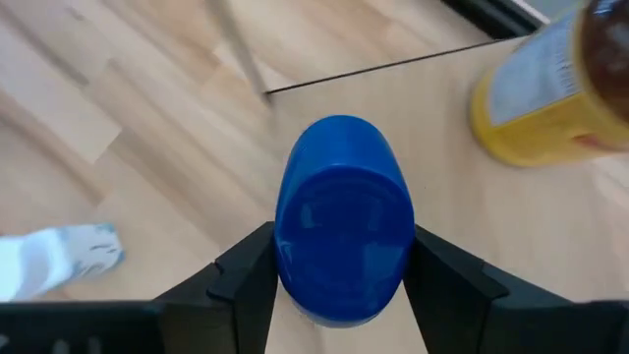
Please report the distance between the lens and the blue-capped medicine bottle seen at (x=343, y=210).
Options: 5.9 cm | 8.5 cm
8.5 cm
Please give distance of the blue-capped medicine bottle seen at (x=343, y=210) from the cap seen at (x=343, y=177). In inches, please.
0.4 in
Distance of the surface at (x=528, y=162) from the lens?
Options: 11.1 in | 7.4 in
7.4 in
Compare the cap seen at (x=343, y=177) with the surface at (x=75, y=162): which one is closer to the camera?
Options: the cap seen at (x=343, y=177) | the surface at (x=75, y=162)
the cap seen at (x=343, y=177)
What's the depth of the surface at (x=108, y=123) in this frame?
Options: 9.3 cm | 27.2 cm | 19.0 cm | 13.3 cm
27.2 cm
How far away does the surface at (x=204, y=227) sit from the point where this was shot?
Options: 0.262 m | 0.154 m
0.262 m
